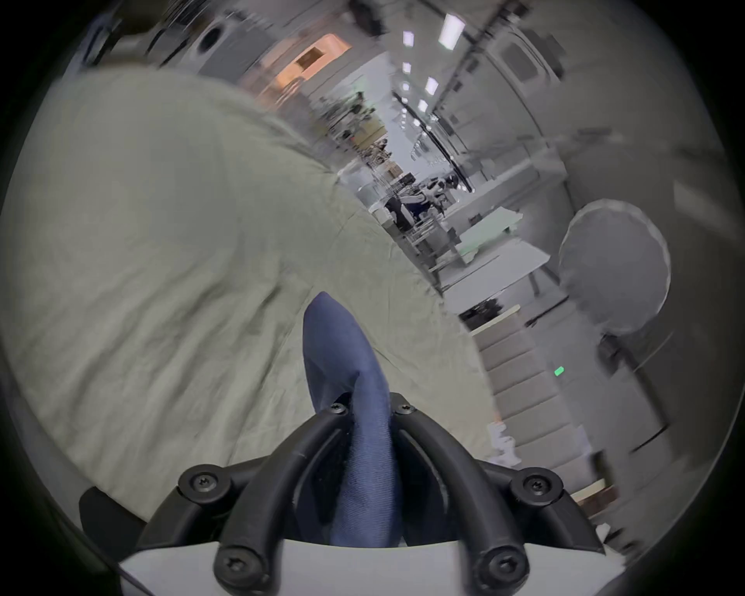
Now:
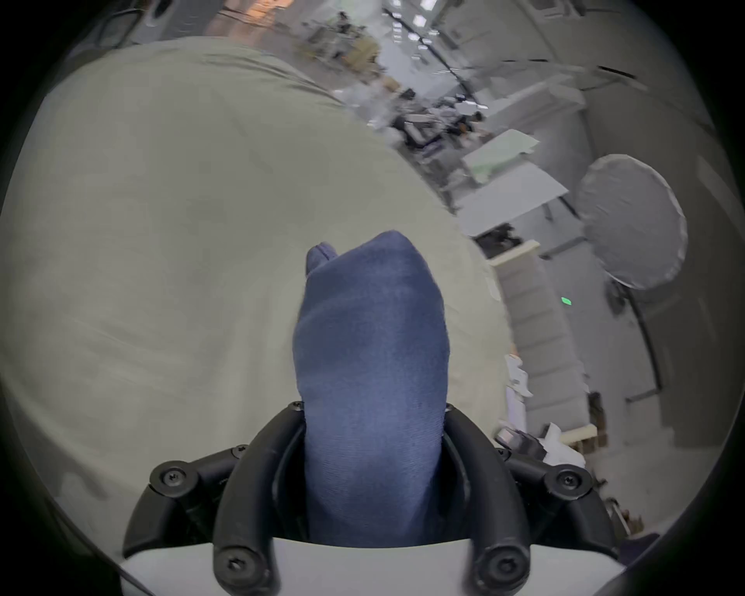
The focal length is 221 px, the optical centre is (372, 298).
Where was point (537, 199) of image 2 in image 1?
[521, 271]
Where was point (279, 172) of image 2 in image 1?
[235, 198]
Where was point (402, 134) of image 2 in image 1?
[393, 214]
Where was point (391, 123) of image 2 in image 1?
[385, 204]
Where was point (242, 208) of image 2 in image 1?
[191, 211]
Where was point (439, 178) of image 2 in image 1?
[427, 258]
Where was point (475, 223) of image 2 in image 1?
[461, 302]
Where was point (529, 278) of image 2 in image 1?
[512, 343]
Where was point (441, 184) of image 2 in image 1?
[430, 264]
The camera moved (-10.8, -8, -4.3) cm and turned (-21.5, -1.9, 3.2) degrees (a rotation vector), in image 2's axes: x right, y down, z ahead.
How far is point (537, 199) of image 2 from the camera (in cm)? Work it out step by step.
Same point in image 1: (521, 271)
Lens distortion: too large to triangulate
Depth by eye ~ 222.8 cm
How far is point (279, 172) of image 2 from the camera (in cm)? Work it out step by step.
Same point in image 1: (235, 198)
Lens distortion: too large to triangulate
Depth by eye ~ 29.2 cm
